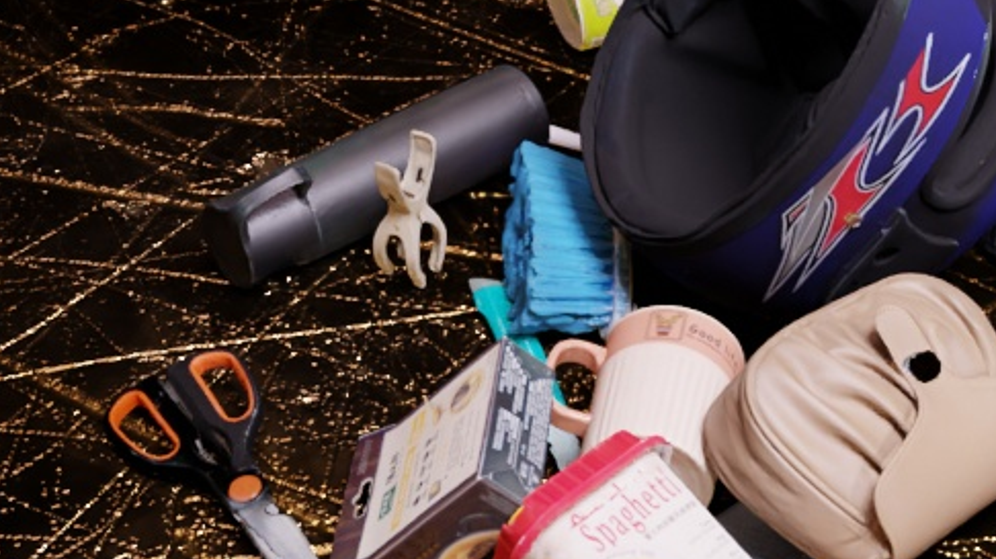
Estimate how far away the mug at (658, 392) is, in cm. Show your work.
Edge pixels: (701, 312), (701, 503)
Actual span across the line of sight ≈ 11.0 cm
Span in pixels = 503 - 312 = 191 px
Focal length ≈ 1880 px
Distance from the camera = focal length * actual span / span in pixels = 1880 * 11.0 / 191 = 108.3 cm
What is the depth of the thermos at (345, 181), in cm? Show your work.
Edge pixels: (213, 256), (542, 96)
Actual span across the line of sight ≈ 24.3 cm
Span in pixels = sqrt((542 - 213)^2 + (256 - 96)^2) = 366 px
Distance from the camera = focal length * actual span / span in pixels = 1880 * 24.3 / 366 = 124.8 cm
